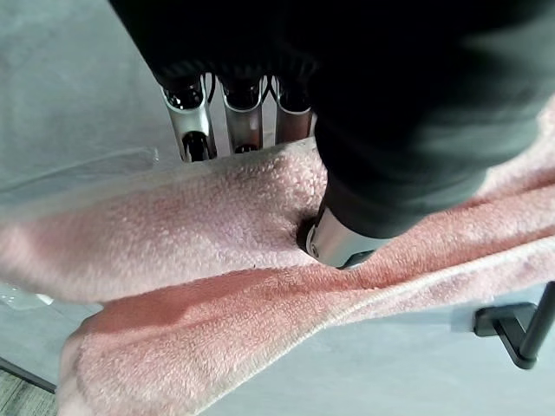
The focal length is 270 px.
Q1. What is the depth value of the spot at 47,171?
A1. 25.4 centimeters

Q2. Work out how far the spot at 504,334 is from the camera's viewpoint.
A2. 31.6 centimeters

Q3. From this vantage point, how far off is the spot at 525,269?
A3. 15.3 centimeters

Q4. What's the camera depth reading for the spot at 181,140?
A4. 13.0 centimeters

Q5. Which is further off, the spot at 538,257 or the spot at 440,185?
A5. The spot at 538,257

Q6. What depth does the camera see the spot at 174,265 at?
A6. 13.9 centimeters

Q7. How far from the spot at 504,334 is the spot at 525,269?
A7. 23.0 centimeters

